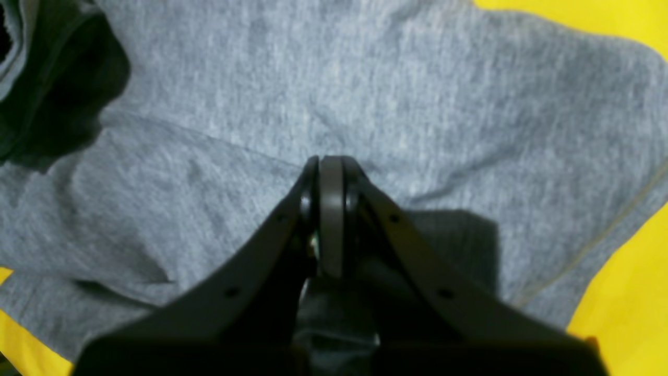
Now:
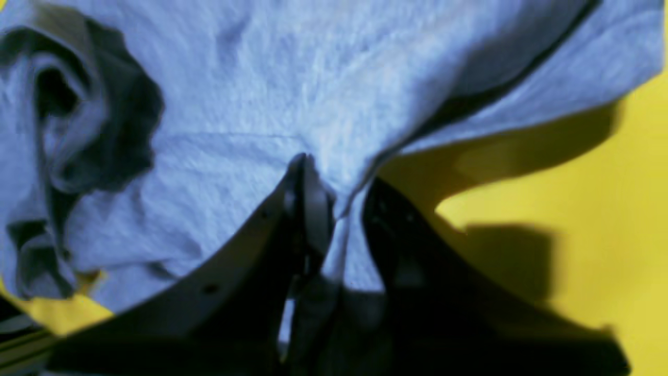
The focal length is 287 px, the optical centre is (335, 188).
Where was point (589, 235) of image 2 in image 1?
out of view
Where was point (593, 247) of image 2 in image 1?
out of view
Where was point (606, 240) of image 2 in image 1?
out of view
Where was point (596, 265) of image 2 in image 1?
out of view
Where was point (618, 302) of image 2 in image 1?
out of view
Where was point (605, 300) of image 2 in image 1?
out of view
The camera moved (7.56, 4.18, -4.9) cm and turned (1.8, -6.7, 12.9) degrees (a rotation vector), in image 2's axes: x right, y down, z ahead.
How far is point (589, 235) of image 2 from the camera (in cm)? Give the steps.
Same point in image 1: out of view, so can't triangulate
Depth by eye ≈ 13.2 cm
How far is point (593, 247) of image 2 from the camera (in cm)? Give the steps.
Same point in image 1: out of view, so can't triangulate
Depth by eye ≈ 13.2 cm
